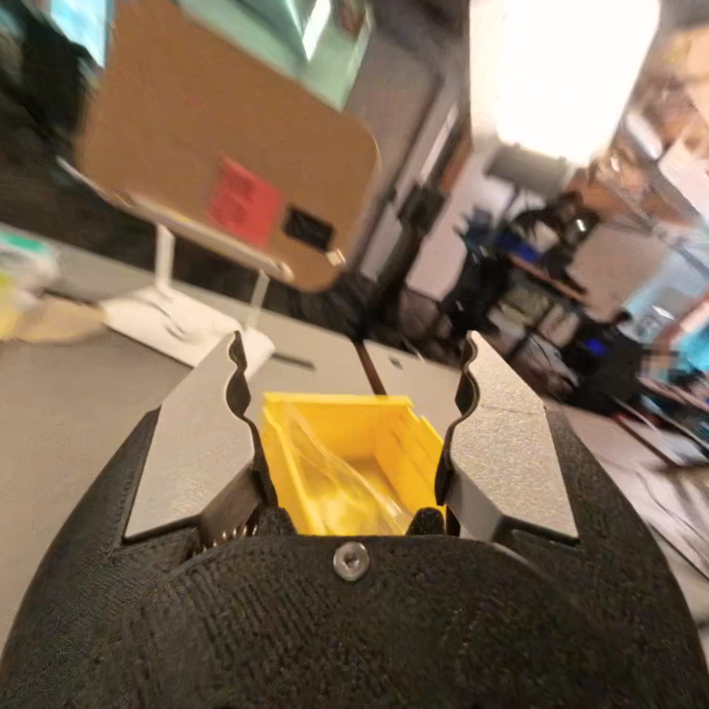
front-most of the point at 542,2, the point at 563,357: the point at 542,2
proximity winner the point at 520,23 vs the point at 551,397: the point at 520,23
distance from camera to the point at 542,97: 54.1 centimeters
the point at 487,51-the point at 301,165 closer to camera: the point at 301,165
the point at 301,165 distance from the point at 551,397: 409.0 centimeters
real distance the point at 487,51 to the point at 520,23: 5.3 centimeters
